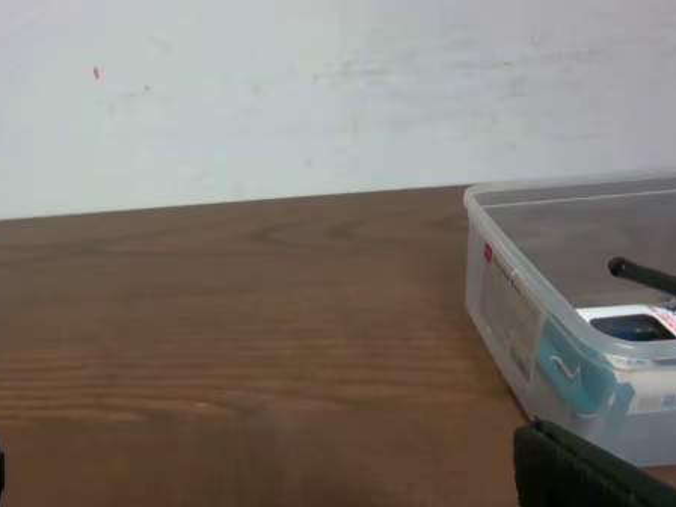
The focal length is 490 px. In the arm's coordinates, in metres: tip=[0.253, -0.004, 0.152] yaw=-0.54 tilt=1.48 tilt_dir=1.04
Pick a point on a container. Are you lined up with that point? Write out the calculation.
Container: pixel (655, 399)
Where the gripper would land if it went straight down: below the image
Error right in the image ≈ 0.172 m
Error up in the image ≈ 0.102 m
Image right, in the arm's axes = (cos(yaw), sin(yaw)) = (cos(-0.54), sin(-0.54)) = (0.858, -0.514)
Image up, in the arm's axes = (-sin(yaw), cos(yaw)) = (0.514, 0.858)
Move = error right × image right + error up × image up = 0.172 × (0.858, -0.514) + 0.102 × (0.514, 0.858) = (0.200, -0.001) m
Target = tip + move = (0.253, -0.004) + (0.200, -0.001) = (0.453, -0.005) m
Length of the move = √(0.200² + (-0.001)²) = 0.200 m
Lined up (within 0.02 m)? 0.200 ≥ 0.02, so no
